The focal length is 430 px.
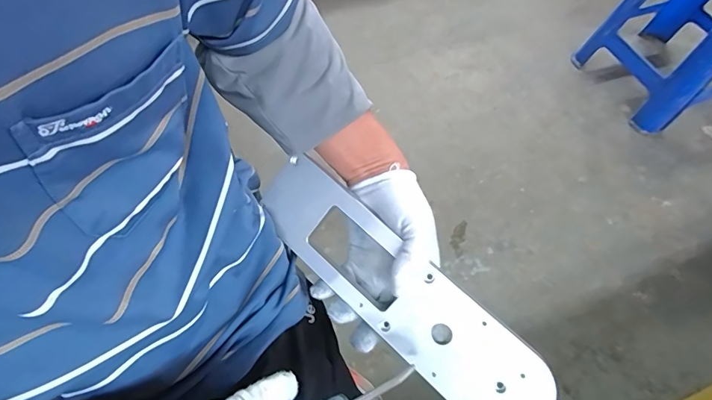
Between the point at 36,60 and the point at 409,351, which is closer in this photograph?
the point at 36,60

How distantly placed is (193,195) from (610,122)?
1.261 meters

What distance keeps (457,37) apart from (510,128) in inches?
14.63

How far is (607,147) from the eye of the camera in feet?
4.042

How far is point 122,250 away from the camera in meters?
0.263

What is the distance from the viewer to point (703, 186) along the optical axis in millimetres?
1161

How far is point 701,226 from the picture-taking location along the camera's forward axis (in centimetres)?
111.2

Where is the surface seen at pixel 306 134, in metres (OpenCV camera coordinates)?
(-0.046, -0.058, 0.390)

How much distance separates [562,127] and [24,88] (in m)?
1.306

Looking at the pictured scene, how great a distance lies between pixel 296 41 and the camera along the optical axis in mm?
362

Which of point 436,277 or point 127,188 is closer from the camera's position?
point 127,188

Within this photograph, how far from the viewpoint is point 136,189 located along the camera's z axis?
266 millimetres

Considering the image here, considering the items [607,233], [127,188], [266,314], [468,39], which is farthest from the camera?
[468,39]

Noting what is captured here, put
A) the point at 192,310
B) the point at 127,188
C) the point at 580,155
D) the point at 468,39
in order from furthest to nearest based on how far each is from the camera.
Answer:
the point at 468,39 > the point at 580,155 > the point at 192,310 > the point at 127,188

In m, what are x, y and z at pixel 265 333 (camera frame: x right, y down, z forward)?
(-0.079, 0.115, 0.363)

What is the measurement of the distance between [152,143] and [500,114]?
1.168 metres

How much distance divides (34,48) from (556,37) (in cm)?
152.4

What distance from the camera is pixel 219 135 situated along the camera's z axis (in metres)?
0.319

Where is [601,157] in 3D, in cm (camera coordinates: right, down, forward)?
(63.9, -10.8, 121.9)

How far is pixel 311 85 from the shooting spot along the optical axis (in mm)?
376

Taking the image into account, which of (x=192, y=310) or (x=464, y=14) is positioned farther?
(x=464, y=14)

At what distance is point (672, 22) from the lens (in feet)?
4.569

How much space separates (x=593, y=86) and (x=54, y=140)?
1.437 m
